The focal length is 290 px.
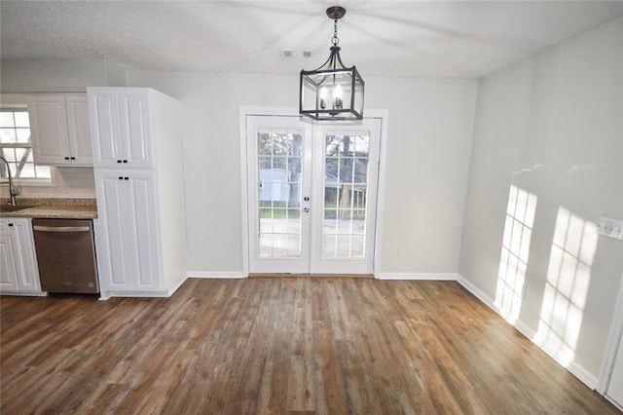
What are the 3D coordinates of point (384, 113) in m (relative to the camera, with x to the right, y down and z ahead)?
(0.91, -1.17, 3.56)

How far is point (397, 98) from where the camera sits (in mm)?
3555

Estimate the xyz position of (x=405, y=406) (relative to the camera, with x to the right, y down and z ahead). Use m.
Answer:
(0.62, 1.30, 1.88)

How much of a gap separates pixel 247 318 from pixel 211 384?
87 centimetres

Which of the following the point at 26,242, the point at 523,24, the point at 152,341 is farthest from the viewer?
the point at 26,242

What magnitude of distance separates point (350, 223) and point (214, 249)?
185 centimetres

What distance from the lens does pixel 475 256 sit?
3523 millimetres

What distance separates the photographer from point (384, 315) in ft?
9.82

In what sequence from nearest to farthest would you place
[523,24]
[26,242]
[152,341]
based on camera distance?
[523,24] < [152,341] < [26,242]

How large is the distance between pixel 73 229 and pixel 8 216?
67 centimetres

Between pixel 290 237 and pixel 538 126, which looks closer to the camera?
pixel 538 126

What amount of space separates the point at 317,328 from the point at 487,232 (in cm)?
223

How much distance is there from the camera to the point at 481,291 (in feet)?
11.1

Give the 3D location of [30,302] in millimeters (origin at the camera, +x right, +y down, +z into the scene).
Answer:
(-3009, 1017, 3066)

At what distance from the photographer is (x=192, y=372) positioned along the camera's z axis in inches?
84.2

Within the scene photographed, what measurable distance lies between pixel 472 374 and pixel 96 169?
389 cm

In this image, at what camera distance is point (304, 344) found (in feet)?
8.18

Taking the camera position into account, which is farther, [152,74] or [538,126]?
[152,74]

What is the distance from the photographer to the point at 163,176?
3.11 m

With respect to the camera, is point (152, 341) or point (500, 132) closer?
point (152, 341)

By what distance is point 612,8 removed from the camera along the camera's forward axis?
183 centimetres

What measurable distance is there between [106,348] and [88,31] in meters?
2.64

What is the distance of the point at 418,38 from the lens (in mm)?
2395
